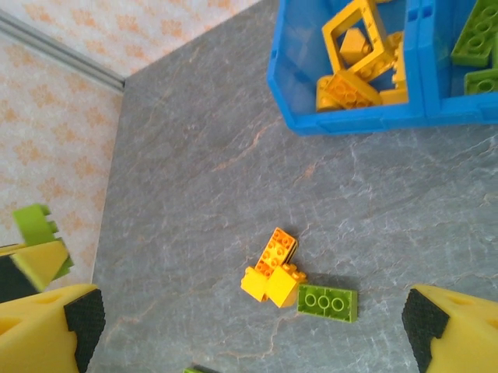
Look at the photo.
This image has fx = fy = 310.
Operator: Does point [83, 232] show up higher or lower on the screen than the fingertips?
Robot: higher
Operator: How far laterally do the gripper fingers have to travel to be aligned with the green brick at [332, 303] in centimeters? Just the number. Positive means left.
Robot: -8.7
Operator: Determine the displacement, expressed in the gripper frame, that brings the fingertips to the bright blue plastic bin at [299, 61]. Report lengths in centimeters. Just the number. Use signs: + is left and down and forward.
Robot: -5.9, -4.4, 33.8
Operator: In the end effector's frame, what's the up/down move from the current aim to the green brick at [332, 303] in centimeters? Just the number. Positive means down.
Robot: 18.8
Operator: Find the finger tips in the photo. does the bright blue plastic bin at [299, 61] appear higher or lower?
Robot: higher
